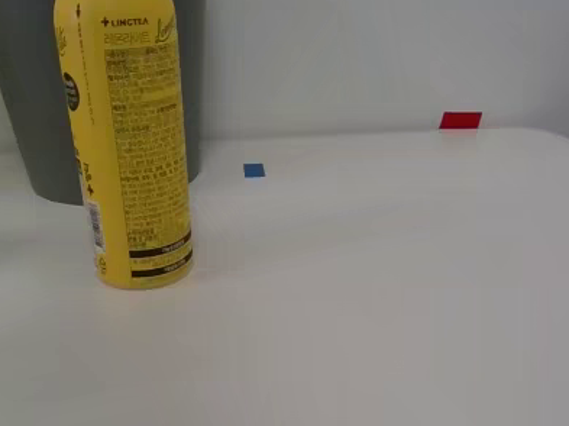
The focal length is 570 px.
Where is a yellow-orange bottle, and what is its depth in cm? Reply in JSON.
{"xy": [116, 35], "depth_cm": 27.2}
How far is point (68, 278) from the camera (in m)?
0.36
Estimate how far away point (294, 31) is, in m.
0.57
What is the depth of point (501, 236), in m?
0.39
